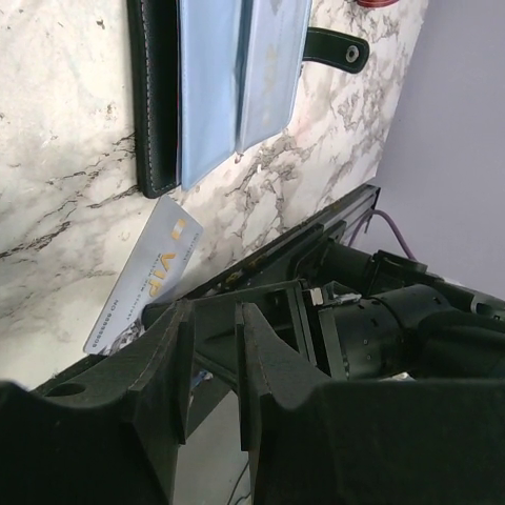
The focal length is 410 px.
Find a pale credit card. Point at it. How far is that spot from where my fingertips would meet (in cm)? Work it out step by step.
Where the fingertips would meet: pixel (214, 310), depth ≈ 14.9 cm
Pale credit card: pixel (156, 265), depth ≈ 22.1 cm
Forward = object depth - fingertip depth = 22.1 - 14.9 = 7.2 cm
Right of the fingertips ≈ -3.4 cm
Down from the fingertips ≈ -1.5 cm
Distance = sqrt(forward^2 + right^2 + down^2) = sqrt(7.2^2 + (-3.4)^2 + (-1.5)^2) = 8.1 cm
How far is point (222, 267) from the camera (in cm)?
29.7
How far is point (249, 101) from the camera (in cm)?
21.9
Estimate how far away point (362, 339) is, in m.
0.254
